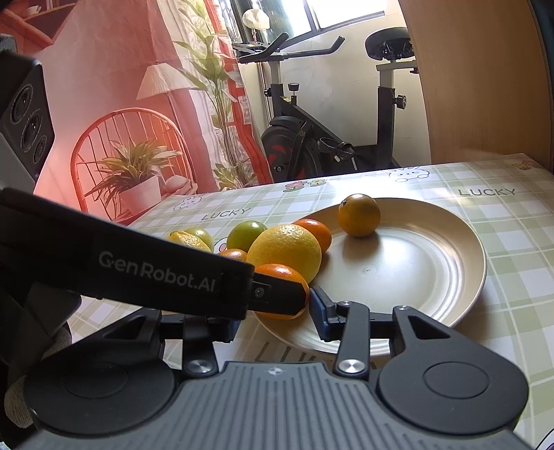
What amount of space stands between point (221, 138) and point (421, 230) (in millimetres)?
940

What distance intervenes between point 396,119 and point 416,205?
107.1 cm

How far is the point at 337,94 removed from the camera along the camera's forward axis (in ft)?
3.965

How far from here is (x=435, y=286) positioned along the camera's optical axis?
6.40 inches

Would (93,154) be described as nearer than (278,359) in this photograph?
No

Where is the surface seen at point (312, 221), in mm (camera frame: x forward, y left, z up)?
(236, -34, 7)

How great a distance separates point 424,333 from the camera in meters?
0.070

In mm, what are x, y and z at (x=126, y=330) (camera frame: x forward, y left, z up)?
(71, 49, -34)

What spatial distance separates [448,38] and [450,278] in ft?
1.599

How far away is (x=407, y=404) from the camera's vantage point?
0.129 ft

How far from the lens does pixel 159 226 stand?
0.473 metres

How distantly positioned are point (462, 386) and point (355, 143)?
139.7cm

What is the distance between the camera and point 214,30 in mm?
884

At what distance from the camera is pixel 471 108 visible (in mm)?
367

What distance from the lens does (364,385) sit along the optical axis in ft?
0.159

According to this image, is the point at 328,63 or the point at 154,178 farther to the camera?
the point at 328,63

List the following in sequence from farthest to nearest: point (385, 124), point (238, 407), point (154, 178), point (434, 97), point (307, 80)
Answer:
point (307, 80) → point (385, 124) → point (154, 178) → point (434, 97) → point (238, 407)

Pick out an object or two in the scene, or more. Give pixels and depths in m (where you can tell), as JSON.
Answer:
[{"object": "cream plate", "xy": [432, 277], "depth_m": 0.171}, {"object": "small orange mandarin", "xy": [315, 232]}, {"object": "large yellow lemon", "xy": [285, 249], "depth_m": 0.187}]
